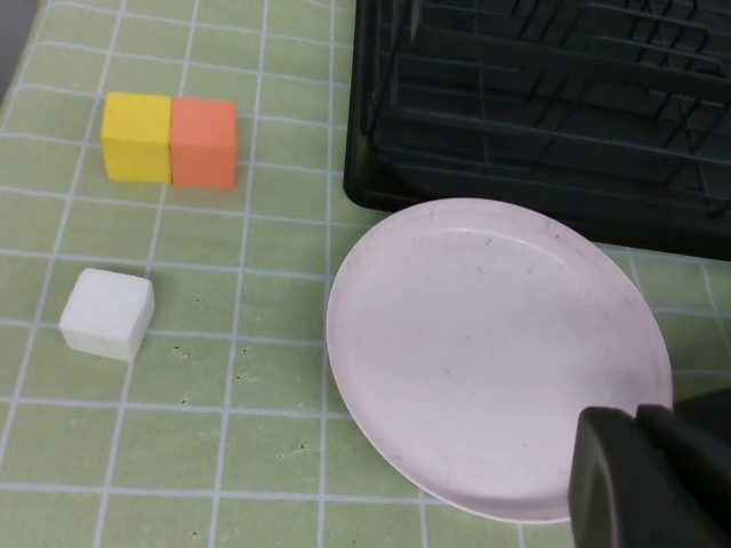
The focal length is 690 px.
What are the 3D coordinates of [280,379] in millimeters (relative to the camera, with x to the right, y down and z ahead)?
(-42, 50, 360)

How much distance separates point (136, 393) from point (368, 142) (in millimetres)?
193

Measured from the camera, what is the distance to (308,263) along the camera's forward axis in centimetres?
40.3

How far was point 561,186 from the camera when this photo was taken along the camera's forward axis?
1.384 feet

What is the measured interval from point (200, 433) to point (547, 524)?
0.177 m

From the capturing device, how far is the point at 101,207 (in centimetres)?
40.0

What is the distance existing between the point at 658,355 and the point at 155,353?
278 mm

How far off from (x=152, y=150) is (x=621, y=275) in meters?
0.283

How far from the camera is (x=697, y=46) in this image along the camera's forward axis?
555 mm

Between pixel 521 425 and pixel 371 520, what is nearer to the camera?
pixel 371 520

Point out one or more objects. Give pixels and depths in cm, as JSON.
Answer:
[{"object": "white cube", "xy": [106, 314], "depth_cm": 33.4}]

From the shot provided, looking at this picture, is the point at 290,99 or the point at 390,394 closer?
the point at 390,394

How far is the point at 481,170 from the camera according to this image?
41.9 centimetres

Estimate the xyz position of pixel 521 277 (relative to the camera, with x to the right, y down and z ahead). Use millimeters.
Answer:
(98, -4, 422)

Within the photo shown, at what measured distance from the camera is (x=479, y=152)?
1.432ft

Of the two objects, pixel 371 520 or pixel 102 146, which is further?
pixel 102 146

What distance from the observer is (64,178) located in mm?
407

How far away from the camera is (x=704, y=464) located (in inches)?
3.56
